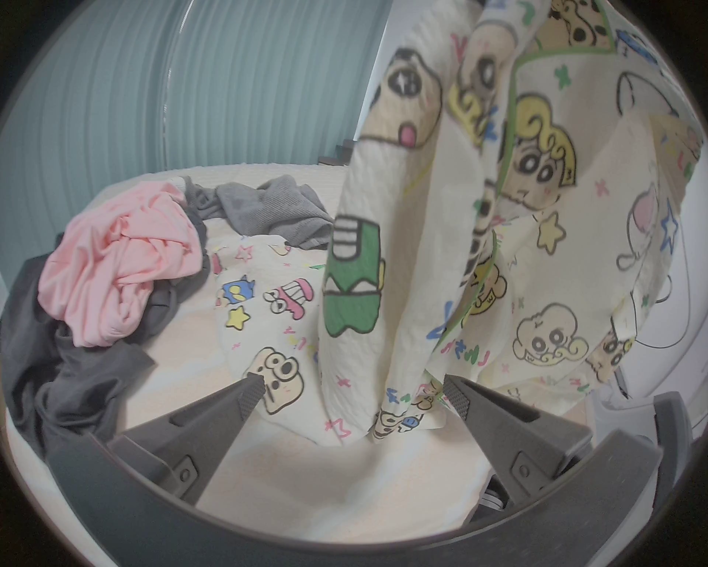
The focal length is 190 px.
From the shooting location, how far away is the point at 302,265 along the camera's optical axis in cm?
20.7

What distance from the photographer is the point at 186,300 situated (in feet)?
0.587

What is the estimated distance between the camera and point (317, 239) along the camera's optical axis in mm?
308

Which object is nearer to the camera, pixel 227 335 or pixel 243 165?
pixel 227 335

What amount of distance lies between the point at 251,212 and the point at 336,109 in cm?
184.1

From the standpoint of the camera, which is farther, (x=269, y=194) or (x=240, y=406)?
(x=269, y=194)

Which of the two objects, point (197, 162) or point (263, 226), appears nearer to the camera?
point (263, 226)

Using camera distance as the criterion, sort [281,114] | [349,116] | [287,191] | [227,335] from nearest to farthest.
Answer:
[227,335]
[287,191]
[281,114]
[349,116]

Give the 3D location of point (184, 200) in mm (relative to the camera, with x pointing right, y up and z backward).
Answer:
(-303, 149, -257)

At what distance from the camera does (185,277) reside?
0.577 feet

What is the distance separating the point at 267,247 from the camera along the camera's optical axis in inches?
8.00

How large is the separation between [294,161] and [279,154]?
0.155 m

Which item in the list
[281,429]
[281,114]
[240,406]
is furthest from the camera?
[281,114]

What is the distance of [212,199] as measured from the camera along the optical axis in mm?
335

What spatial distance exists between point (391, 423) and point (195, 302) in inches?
8.92

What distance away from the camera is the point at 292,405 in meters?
0.126

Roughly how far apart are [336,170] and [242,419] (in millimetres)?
1390

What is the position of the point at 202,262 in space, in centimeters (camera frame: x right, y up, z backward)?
(-19.0, 2.6, -20.5)

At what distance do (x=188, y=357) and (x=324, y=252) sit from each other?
244mm

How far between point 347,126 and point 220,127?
122.4 centimetres

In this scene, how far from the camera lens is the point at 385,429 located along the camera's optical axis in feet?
0.329

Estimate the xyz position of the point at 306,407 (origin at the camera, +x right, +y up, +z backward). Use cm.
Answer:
(-3.5, -9.5, -12.8)

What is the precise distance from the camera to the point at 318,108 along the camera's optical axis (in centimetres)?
124.9
